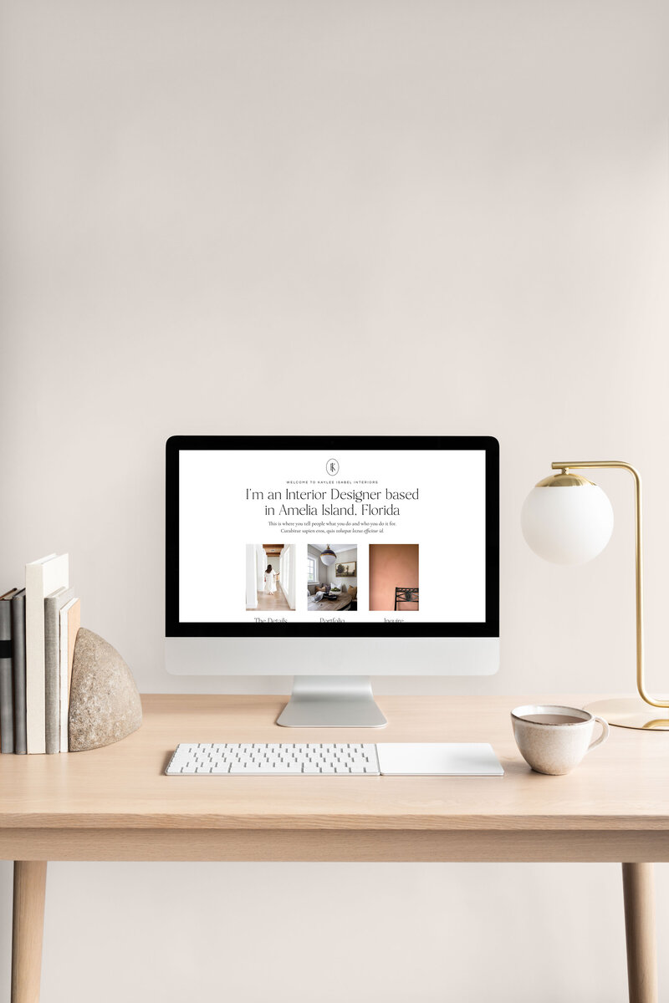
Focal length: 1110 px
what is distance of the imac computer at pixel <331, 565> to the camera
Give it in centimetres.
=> 174.3 centimetres
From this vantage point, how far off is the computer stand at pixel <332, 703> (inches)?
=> 69.0 inches
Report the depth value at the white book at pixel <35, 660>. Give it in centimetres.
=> 157.5 centimetres
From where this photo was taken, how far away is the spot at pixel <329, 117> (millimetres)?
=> 1952 millimetres
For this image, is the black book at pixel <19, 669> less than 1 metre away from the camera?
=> No
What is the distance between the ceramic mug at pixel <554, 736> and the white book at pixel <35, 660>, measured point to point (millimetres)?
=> 727 millimetres
